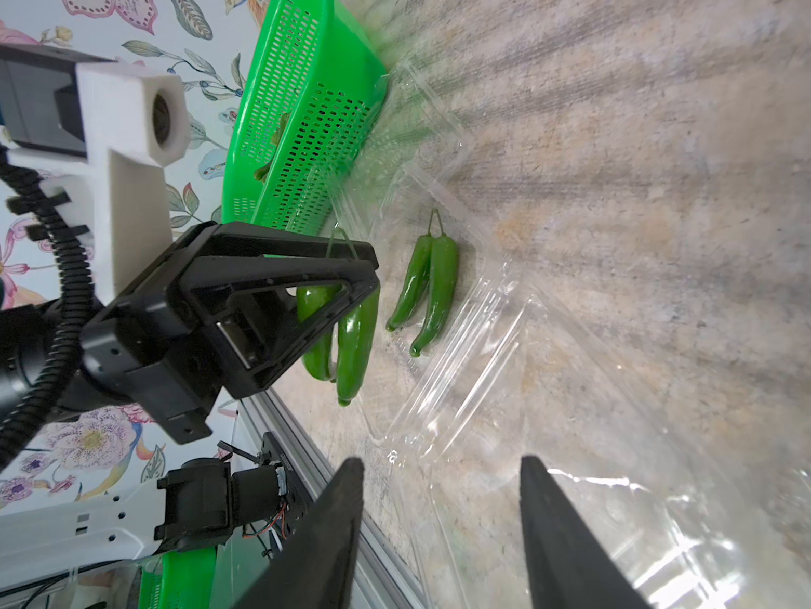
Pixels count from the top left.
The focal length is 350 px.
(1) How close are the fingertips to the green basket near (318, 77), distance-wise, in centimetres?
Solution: About 36.1 cm.
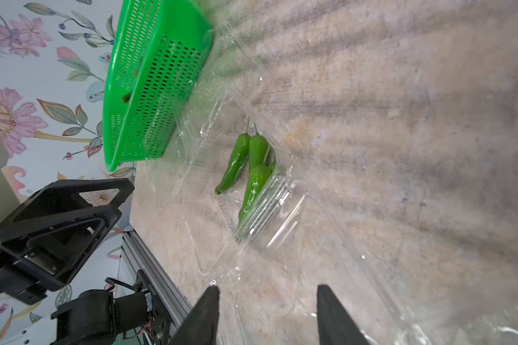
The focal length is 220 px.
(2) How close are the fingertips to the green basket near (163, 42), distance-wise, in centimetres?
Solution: About 35.3 cm.
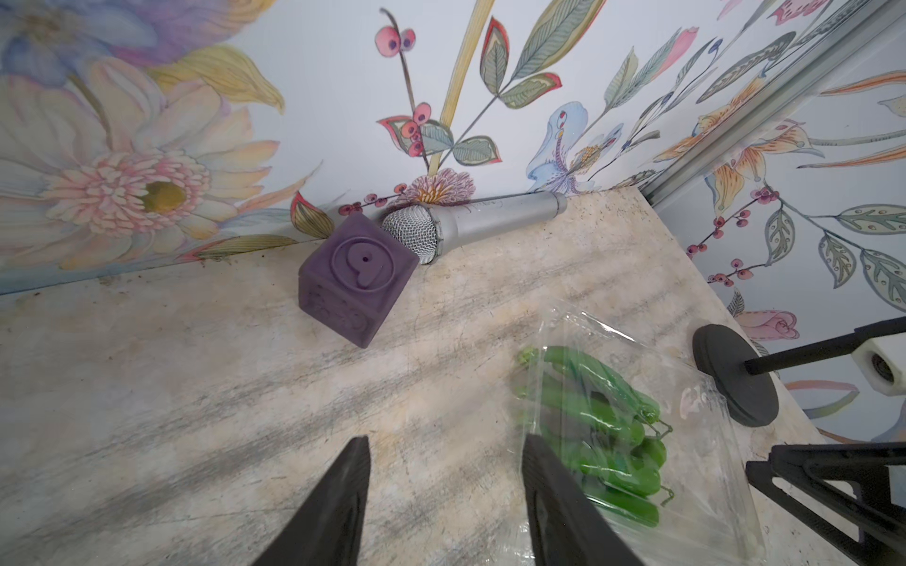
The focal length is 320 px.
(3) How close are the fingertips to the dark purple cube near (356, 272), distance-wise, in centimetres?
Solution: About 12.7 cm.
